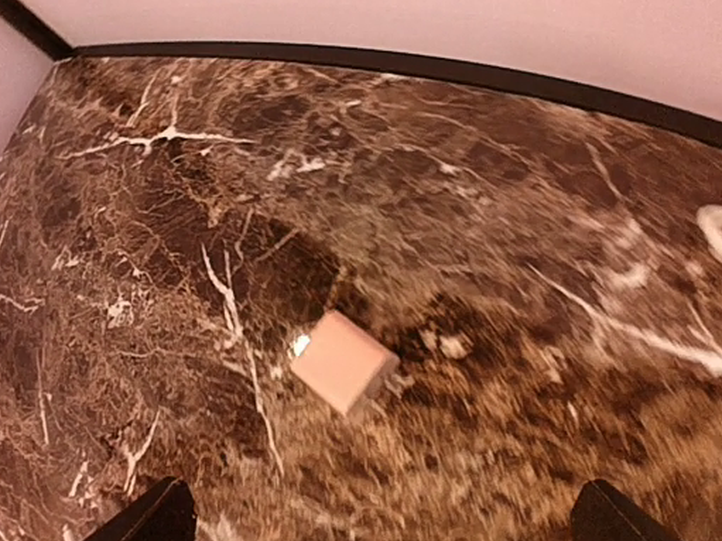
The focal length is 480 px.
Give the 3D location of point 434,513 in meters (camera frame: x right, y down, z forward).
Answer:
(0.038, 0.130, 0.234)

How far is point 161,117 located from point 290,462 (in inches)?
12.80

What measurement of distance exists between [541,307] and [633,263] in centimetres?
5.9

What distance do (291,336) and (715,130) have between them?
1.010ft

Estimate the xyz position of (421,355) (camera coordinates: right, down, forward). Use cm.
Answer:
(3.3, 4.7, 26.4)

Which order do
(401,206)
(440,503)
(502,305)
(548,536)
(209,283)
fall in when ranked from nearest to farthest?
(548,536) → (440,503) → (502,305) → (401,206) → (209,283)

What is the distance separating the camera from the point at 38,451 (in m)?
0.346

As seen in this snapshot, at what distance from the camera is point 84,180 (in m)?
0.428

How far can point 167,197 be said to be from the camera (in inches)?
14.68

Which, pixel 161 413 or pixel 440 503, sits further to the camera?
pixel 161 413

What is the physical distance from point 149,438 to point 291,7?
1.139 ft

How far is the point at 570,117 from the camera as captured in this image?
0.277 metres

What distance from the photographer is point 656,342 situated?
22.1cm

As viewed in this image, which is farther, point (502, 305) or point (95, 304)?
point (95, 304)

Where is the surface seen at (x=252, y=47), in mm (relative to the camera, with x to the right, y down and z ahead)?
(-103, -206, 410)

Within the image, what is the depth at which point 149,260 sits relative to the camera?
358 millimetres

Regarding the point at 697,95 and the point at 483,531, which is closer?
the point at 483,531

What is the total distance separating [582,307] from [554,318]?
17mm

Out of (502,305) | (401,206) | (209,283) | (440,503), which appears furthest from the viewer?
(209,283)

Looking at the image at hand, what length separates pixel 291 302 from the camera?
30.2cm

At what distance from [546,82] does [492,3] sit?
6.9 centimetres

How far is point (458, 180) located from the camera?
0.950 ft

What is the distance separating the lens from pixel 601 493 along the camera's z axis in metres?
0.082
